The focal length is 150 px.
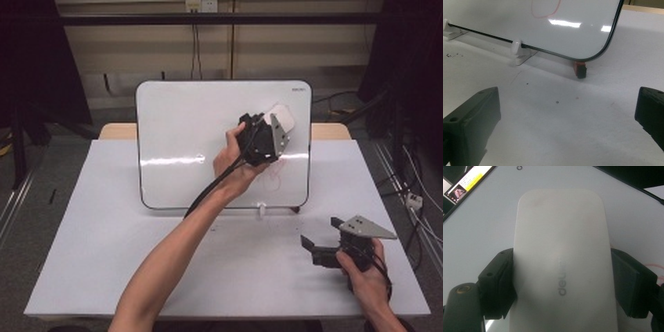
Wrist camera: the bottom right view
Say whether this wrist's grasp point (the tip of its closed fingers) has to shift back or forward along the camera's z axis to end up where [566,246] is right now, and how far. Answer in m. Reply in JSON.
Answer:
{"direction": "back", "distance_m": 0.022}

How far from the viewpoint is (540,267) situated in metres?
0.089

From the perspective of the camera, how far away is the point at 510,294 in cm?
8.2

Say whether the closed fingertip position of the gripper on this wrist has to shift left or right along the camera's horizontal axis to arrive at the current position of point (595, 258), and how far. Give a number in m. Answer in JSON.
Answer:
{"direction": "right", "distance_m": 0.021}

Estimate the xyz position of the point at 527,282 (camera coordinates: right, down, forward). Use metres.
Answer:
(-0.015, 0.020, 0.087)

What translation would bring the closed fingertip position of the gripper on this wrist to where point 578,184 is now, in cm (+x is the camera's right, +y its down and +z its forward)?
(1.9, -6.7, 2.4)

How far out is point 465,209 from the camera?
13.3cm

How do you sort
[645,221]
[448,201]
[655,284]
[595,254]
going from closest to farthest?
[655,284]
[595,254]
[645,221]
[448,201]

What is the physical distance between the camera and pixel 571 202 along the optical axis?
100mm

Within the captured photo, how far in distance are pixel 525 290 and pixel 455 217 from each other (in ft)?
0.326

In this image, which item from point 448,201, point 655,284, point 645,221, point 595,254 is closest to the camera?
point 655,284

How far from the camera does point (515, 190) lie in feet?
0.457

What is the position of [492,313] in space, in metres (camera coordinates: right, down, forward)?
(-0.029, 0.031, 0.071)

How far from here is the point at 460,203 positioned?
13.4cm

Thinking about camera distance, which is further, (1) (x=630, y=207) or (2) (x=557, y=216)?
(1) (x=630, y=207)

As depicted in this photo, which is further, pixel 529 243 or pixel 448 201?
pixel 448 201

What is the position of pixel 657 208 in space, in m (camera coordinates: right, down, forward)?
(0.088, -0.034, 0.130)

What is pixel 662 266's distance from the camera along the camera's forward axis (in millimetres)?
121

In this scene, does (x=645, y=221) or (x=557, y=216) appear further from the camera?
(x=645, y=221)

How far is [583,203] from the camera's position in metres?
0.100

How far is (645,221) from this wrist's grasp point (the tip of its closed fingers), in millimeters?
81

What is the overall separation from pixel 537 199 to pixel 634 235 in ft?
0.278

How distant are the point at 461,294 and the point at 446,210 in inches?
66.96

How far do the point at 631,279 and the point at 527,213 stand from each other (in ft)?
0.232

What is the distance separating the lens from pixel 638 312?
7.4 cm

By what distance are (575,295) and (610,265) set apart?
0.089 feet
